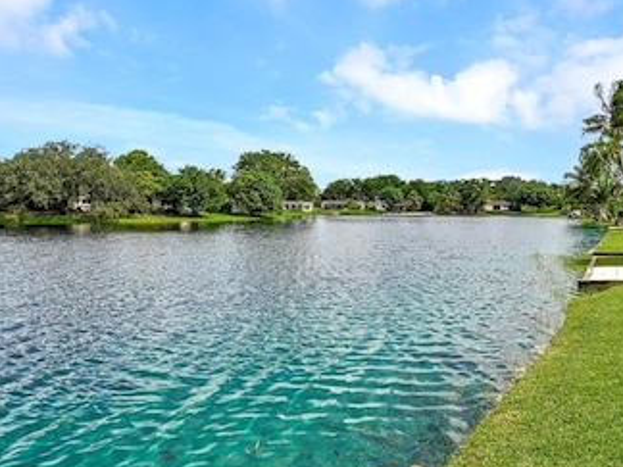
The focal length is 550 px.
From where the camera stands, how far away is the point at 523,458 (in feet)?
17.9

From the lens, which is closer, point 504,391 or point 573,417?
point 573,417

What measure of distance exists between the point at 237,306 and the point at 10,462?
9861mm

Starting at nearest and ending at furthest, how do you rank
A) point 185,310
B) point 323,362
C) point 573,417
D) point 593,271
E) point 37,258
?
point 573,417, point 323,362, point 185,310, point 593,271, point 37,258

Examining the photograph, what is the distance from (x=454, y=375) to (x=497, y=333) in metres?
3.42

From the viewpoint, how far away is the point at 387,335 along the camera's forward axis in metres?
12.6

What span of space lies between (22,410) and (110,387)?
1.43 metres

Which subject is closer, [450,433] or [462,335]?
[450,433]

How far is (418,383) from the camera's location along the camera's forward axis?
921cm

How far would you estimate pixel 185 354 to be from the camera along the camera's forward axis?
11302mm

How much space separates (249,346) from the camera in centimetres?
1185

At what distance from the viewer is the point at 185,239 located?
1817 inches

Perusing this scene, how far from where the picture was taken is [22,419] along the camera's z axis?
7.94 m

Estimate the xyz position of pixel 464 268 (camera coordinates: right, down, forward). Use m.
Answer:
(7.00, 1.58, 25.33)

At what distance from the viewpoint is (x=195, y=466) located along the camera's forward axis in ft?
21.5

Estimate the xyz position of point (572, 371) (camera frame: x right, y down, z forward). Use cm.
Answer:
(387, 206, 827)

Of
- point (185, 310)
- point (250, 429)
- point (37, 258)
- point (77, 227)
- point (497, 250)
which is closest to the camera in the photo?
point (250, 429)

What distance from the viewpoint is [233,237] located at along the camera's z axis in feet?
161

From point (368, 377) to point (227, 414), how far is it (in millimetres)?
2659

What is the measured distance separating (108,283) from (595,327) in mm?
16535

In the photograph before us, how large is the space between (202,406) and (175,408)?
404 millimetres

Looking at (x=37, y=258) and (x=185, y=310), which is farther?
(x=37, y=258)

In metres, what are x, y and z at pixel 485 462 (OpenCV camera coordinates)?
(1.73, 2.27, 5.54)
